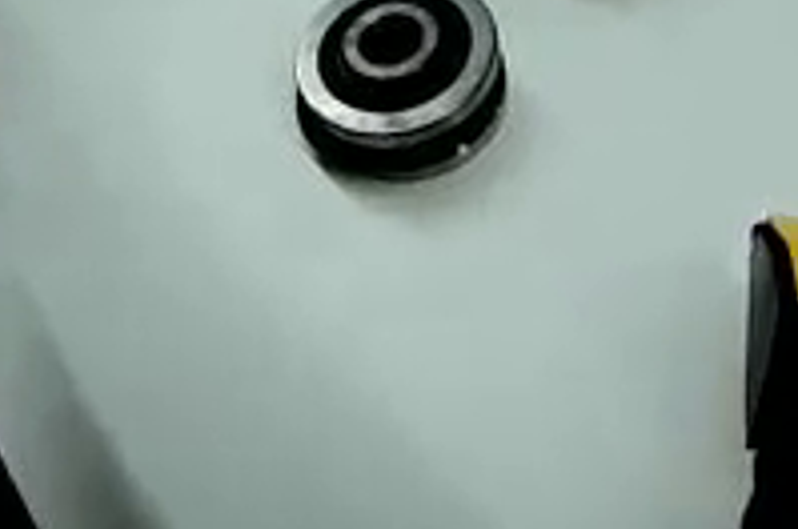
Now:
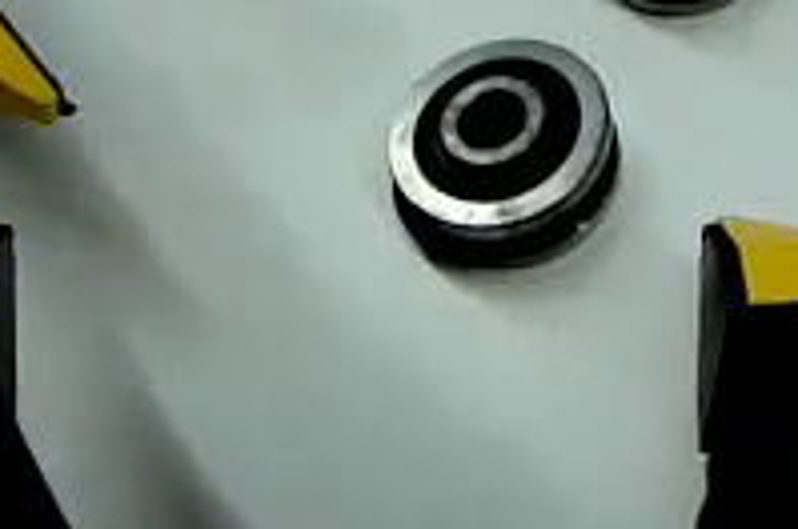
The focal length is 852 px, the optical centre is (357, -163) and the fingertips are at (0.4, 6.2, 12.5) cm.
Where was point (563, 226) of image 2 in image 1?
[447, 144]
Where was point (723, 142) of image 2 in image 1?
[613, 87]
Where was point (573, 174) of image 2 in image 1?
[460, 94]
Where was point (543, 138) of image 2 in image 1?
[435, 60]
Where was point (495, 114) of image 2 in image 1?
[394, 35]
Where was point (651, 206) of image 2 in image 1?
[536, 137]
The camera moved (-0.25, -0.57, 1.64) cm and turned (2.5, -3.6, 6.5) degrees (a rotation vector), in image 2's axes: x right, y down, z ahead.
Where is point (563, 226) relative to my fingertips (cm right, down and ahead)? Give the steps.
In image 1: (447, 144)
Lens distortion: too large to triangulate
Depth by eye ≈ 13.6 cm
Right of the camera ≈ 3.6 cm
Down from the camera ≈ 6.9 cm
From the fingertips = (right, down, depth) − fingertips = (3.6, 6.9, 13.6) − (0.4, 6.2, 12.5) = (3.2, 0.7, 1.1) cm
Is that point where the fingertips would close? maybe
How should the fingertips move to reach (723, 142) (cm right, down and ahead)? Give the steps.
In image 1: (613, 87)
Lens distortion: too large to triangulate
Depth by eye ≈ 14.5 cm
Right of the camera ≈ 7.0 cm
Down from the camera ≈ 5.8 cm
From the fingertips = (right, down, depth) − fingertips = (7.0, 5.8, 14.5) − (0.4, 6.2, 12.5) = (6.6, -0.4, 2.0) cm
Is that point where the fingertips would close? no
